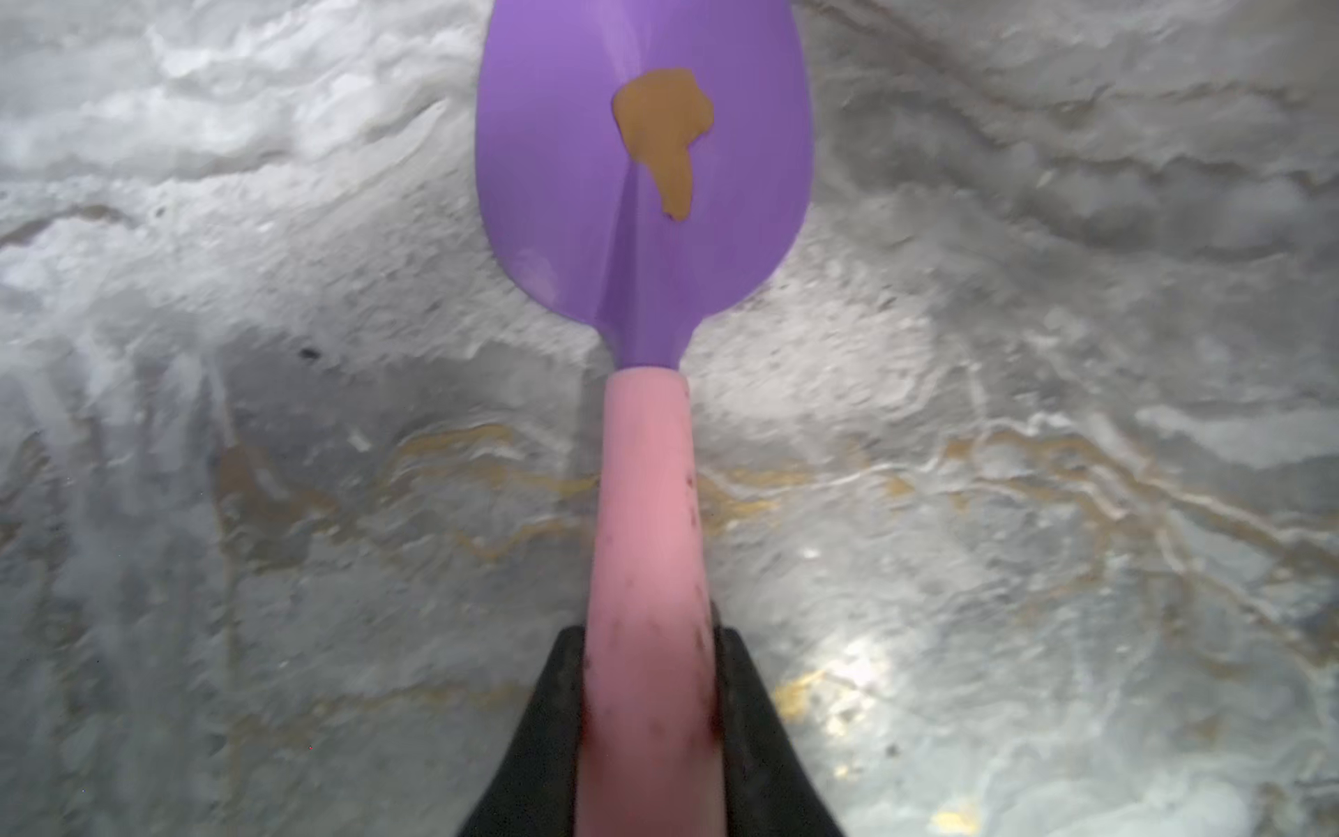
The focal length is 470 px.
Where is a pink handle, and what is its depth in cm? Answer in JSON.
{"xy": [648, 768], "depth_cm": 6.8}
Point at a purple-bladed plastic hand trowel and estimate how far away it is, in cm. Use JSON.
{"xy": [630, 271], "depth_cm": 10.4}
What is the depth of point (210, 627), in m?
0.103
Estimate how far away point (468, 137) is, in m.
0.112
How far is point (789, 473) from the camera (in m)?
0.102
